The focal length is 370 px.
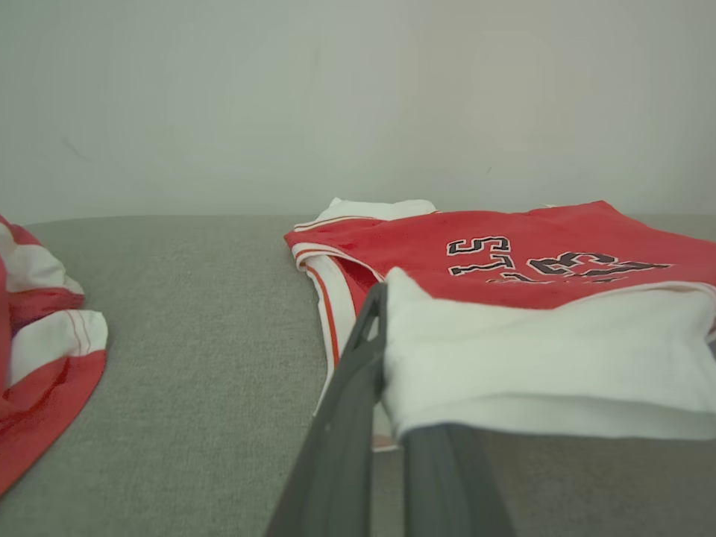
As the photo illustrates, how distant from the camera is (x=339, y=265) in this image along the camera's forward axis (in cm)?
28.7

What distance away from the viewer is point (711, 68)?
1.587ft

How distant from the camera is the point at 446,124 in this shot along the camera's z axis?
1.616 ft

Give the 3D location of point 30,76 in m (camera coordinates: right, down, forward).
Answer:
(-0.371, -0.218, 0.410)

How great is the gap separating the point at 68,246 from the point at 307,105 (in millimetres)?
298

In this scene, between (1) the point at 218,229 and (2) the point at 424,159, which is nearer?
(1) the point at 218,229

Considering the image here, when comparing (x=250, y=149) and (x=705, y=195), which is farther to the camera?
(x=705, y=195)

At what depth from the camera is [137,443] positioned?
0.186 meters

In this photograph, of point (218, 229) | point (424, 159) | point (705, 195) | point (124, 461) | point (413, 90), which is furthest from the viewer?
point (705, 195)

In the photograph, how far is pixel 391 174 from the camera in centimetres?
52.6

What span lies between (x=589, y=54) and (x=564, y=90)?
0.052m

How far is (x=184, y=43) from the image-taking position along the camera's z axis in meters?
0.409

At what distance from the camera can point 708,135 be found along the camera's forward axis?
0.546 meters

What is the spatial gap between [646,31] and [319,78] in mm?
449

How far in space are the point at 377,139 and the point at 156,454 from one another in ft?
1.411

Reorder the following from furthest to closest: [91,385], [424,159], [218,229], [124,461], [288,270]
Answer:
[424,159] → [218,229] → [288,270] → [91,385] → [124,461]

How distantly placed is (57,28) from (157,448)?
46.2cm

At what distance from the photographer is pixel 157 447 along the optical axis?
0.184 m

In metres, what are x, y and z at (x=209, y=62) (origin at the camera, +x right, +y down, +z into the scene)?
(-0.173, -0.240, 0.423)

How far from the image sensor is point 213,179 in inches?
19.80

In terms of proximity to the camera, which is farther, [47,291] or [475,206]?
[475,206]

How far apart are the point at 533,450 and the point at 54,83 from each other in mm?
586

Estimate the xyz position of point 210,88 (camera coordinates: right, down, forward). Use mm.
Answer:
(-177, -217, 438)
